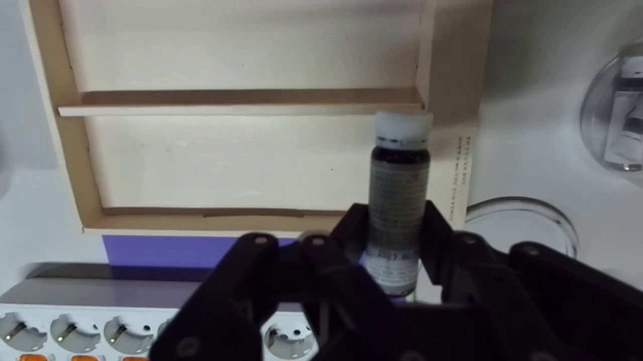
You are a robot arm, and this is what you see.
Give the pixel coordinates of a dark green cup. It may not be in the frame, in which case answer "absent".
absent

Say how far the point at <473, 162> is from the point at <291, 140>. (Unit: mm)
141

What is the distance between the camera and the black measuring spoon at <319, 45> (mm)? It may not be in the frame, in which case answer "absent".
absent

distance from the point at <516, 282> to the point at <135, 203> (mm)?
278

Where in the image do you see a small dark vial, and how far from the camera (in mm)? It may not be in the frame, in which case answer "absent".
<399, 200>, 152 mm

